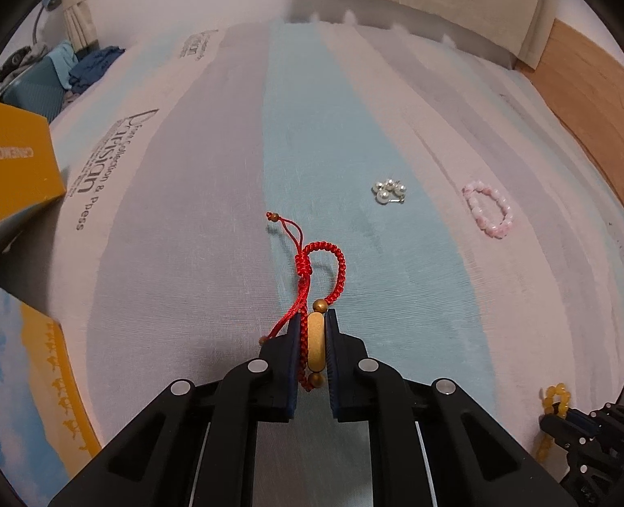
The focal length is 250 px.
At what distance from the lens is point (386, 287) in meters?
0.164

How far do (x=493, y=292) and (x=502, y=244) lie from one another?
6.1 centimetres

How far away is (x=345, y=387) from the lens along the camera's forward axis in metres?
0.069

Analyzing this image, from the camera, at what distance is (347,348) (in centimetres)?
8.7

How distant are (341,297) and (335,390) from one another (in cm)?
9.2

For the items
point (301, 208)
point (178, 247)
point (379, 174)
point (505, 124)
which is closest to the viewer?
point (178, 247)

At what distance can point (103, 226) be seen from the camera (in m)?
0.173

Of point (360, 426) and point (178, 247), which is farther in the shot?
point (178, 247)

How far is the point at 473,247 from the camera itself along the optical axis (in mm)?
189

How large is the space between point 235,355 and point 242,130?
239 millimetres

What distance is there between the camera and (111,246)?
0.535 ft

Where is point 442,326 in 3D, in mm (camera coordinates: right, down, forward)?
(91, 50, 152)

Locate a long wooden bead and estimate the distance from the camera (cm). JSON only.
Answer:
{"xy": [316, 313], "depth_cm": 11.7}

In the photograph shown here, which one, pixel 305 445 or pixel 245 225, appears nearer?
pixel 305 445

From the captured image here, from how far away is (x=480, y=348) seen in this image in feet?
0.472

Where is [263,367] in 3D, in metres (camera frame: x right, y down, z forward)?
(-0.016, 0.037, 0.074)

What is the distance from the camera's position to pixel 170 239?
172mm

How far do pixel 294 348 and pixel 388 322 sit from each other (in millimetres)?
86

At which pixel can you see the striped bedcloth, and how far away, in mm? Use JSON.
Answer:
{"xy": [193, 257], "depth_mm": 165}
